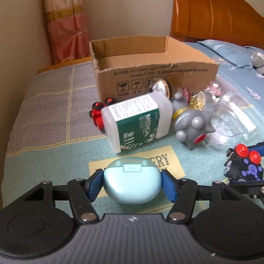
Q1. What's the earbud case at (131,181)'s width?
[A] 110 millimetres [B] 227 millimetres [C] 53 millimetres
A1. [C]

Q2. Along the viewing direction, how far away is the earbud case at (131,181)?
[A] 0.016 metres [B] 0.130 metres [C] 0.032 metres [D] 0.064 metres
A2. [B]

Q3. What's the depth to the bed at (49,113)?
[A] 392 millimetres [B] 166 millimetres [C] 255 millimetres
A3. [C]

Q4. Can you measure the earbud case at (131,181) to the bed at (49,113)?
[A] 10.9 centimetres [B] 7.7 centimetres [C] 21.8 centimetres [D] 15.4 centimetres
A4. [C]

